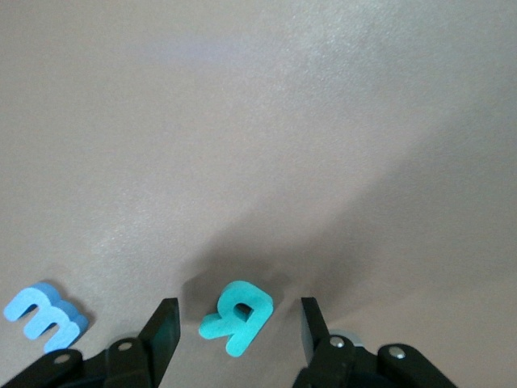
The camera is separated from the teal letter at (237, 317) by 6.0 in.
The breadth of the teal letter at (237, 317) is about 1.0 in.
